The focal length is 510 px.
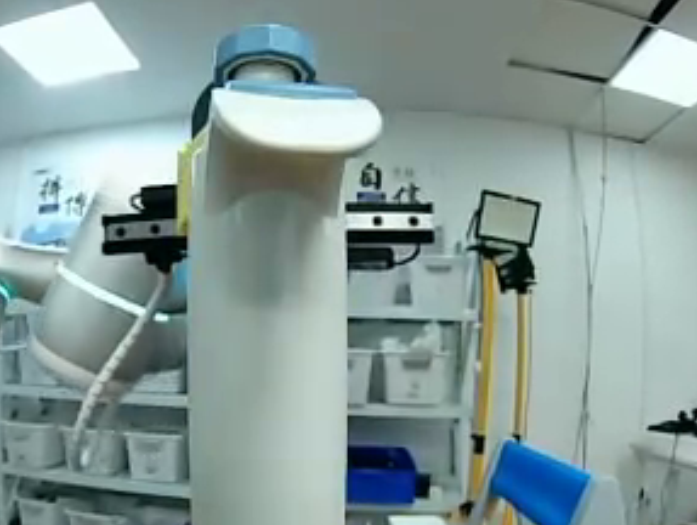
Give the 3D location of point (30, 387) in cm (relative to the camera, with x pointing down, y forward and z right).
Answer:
(56.2, 210.4, -155.0)

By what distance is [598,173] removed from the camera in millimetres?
2970

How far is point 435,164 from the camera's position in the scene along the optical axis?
2937 mm

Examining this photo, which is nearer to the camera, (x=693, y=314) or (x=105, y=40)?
(x=105, y=40)

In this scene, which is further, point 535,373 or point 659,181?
point 659,181

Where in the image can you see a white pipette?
(265, 404)

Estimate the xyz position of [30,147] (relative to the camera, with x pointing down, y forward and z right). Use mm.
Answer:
(-889, 2949, -2088)

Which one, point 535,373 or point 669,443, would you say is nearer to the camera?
point 669,443

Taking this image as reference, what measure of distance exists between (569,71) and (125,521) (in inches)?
125.22

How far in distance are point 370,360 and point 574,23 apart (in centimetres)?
183.8

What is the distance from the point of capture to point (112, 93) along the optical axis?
2.657 meters

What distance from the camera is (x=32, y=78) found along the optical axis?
2.353 m

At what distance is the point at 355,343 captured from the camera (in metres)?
2.563

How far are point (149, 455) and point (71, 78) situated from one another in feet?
6.653

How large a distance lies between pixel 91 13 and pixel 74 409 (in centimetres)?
211.1

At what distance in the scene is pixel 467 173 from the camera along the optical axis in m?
2.930

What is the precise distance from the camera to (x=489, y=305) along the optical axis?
6.889 feet

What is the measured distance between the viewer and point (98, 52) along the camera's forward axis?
86.13 inches
